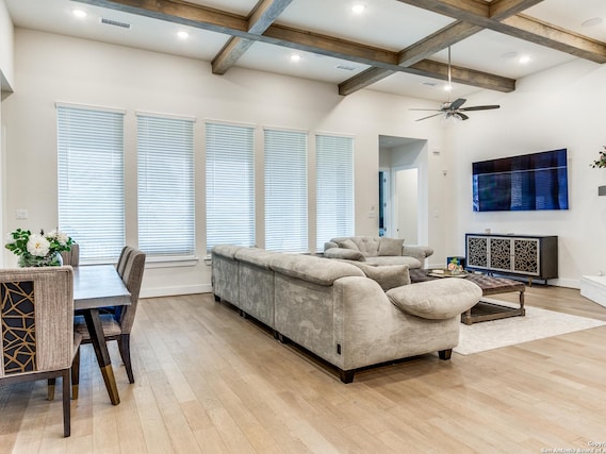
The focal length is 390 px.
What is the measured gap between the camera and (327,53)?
5415 mm

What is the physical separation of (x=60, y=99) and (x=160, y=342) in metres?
3.66

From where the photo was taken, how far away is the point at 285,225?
6.76 m

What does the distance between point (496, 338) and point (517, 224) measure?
13.7 ft

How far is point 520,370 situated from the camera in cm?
299

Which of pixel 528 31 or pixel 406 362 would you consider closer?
pixel 406 362

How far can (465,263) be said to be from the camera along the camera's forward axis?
25.3ft

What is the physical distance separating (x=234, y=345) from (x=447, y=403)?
1.90m

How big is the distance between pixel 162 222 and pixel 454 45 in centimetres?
499

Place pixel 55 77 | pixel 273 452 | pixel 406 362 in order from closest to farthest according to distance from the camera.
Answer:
pixel 273 452
pixel 406 362
pixel 55 77

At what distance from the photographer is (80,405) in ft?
7.89

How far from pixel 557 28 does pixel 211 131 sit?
16.1 ft

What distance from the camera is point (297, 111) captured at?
682 centimetres

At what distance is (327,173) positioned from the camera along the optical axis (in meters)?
7.15

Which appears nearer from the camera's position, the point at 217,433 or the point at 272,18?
the point at 217,433

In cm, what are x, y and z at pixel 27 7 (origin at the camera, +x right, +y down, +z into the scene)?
(-317, -252, 440)

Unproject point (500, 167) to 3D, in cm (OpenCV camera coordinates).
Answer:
(365, -111, 737)

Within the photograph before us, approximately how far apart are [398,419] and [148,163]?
4862mm

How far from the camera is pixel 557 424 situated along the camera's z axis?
86.6 inches

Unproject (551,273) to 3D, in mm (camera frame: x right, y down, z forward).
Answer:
(4013, 759, 6457)

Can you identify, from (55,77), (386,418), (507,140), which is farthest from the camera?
(507,140)

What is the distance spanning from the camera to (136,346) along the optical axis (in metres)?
3.54

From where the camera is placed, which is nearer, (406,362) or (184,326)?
(406,362)
